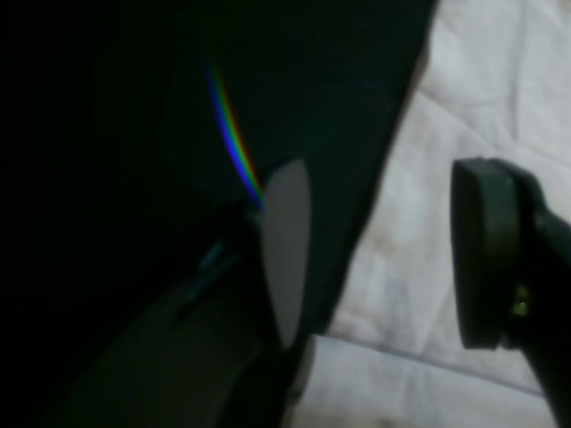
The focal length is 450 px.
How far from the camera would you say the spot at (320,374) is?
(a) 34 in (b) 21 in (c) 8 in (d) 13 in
(c)
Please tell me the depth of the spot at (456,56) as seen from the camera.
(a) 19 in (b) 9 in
(b)
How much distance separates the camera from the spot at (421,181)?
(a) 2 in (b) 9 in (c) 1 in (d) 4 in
(b)
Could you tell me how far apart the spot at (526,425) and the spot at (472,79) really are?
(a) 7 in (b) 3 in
(a)
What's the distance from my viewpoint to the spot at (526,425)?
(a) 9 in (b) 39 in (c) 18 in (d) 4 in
(a)
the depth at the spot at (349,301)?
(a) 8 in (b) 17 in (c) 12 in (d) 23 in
(a)
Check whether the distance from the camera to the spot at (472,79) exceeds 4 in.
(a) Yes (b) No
(a)
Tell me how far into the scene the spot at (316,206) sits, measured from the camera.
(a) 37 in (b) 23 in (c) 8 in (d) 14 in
(c)
